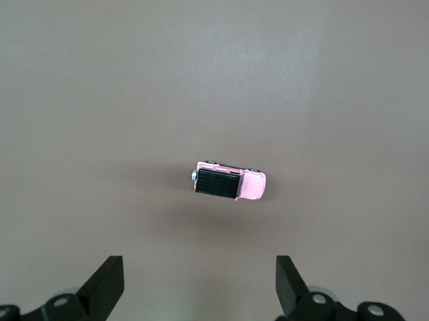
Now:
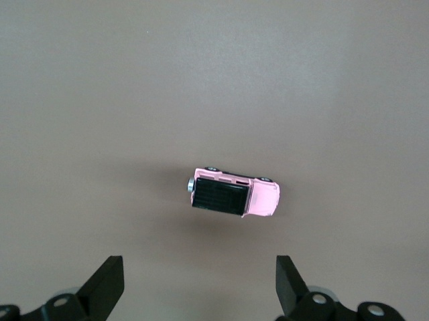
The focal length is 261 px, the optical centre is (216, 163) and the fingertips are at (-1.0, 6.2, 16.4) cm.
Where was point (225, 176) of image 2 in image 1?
[221, 168]
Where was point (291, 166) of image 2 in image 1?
[276, 160]
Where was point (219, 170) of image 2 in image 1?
[216, 163]
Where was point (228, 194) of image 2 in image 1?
[224, 181]
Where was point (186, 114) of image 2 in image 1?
[188, 118]
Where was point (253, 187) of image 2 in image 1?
[244, 176]
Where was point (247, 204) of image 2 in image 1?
[239, 189]
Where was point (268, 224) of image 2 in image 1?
[257, 207]
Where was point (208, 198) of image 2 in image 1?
[208, 185]
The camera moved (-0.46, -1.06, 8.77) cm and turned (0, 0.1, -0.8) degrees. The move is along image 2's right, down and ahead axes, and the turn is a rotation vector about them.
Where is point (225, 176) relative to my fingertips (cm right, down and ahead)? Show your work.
Same point in image 1: (221, 168)
Lens distortion: small
Without the rotation = (221, 168) rotated by (0, -0.1, 0.8) degrees = (220, 168)
Shift in y = 168 − 176 = -8 px, too small to triangulate
Depth ≈ 36.4 cm
Right of the camera = (x − centre x) × depth ÷ focal length = (225 − 216) × 36.4 ÷ 261 = 1.3 cm
Down from the camera = (y − centre y) × depth ÷ focal length = (176 − 163) × 36.4 ÷ 261 = 1.8 cm
From the fingertips = (right, down, depth) − fingertips = (1.3, 1.8, 36.4) − (-1.0, 6.2, 16.4) = (2.3, -4.4, 20.0) cm
Between the fingers? no
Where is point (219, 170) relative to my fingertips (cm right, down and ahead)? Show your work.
Same point in image 1: (216, 163)
Lens distortion: small
Without the rotation = (216, 163) rotated by (0, -0.1, 0.8) degrees = (216, 163)
Shift in y = 163 − 170 = -7 px, too small to triangulate
Depth ≈ 38.7 cm
Right of the camera = (x − centre x) × depth ÷ focal length = (219 − 216) × 38.7 ÷ 261 = 0.4 cm
Down from the camera = (y − centre y) × depth ÷ focal length = (170 − 163) × 38.7 ÷ 261 = 1.0 cm
From the fingertips = (right, down, depth) − fingertips = (0.4, 1.0, 38.7) − (-1.0, 6.2, 16.4) = (1.4, -5.2, 22.3) cm
Between the fingers? no
